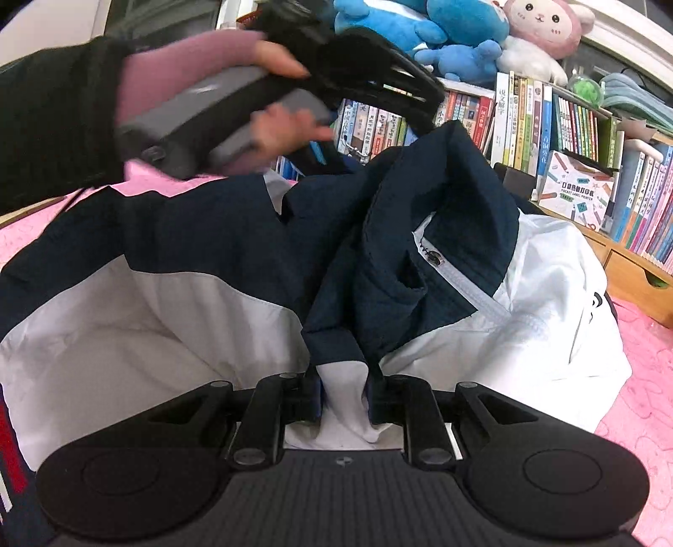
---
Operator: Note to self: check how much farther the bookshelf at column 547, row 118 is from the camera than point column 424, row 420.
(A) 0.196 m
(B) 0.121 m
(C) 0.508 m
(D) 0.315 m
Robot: D
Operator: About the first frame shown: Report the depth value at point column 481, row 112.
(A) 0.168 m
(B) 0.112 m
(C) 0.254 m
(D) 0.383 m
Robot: D
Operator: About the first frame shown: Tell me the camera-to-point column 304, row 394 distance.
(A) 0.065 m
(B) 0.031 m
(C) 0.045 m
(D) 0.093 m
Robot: D
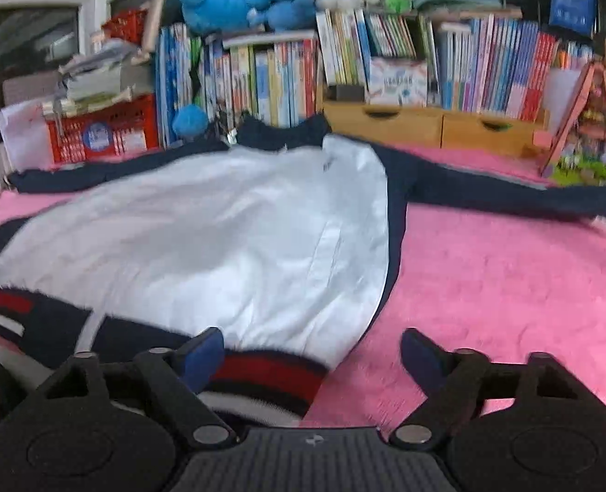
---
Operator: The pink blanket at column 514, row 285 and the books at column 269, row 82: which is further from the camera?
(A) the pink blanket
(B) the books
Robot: B
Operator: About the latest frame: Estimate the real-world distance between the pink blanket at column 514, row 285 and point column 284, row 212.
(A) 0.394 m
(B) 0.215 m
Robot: B
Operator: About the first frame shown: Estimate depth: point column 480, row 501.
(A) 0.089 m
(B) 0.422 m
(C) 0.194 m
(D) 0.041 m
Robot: D
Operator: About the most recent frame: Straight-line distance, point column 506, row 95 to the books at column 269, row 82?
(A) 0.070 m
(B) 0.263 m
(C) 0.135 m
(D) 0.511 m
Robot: D
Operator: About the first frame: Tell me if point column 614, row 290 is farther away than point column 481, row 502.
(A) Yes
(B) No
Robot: A
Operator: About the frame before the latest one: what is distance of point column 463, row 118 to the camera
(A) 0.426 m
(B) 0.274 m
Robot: A
